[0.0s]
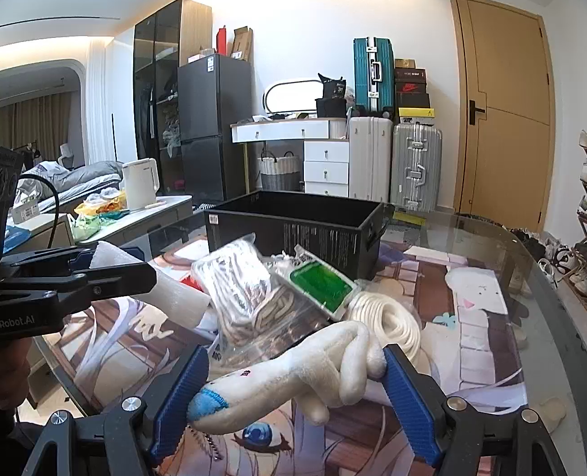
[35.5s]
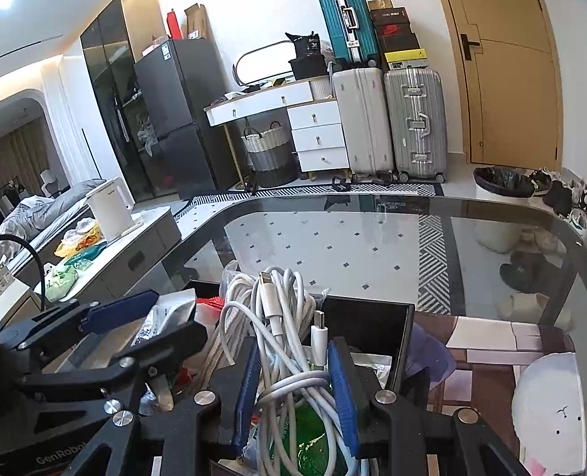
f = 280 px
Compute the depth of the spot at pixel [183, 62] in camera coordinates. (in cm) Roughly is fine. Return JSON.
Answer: {"value_cm": 175}
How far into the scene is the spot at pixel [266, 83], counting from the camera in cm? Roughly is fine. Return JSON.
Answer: {"value_cm": 177}
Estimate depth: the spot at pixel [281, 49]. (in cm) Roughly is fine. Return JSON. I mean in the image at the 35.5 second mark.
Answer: {"value_cm": 180}
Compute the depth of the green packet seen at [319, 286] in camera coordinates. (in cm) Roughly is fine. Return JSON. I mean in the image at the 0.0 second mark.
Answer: {"value_cm": 19}
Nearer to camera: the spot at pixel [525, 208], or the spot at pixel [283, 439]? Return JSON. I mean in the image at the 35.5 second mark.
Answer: {"value": "spot at pixel [283, 439]"}
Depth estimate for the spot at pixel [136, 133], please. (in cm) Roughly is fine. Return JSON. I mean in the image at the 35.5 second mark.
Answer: {"value_cm": 232}
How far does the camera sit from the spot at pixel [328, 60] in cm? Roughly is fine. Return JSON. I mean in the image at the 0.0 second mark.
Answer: {"value_cm": 205}
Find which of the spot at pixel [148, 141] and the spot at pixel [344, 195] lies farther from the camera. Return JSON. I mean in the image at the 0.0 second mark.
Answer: {"value": "spot at pixel [148, 141]"}
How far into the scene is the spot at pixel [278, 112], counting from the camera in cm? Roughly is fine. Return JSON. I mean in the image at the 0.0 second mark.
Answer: {"value_cm": 232}
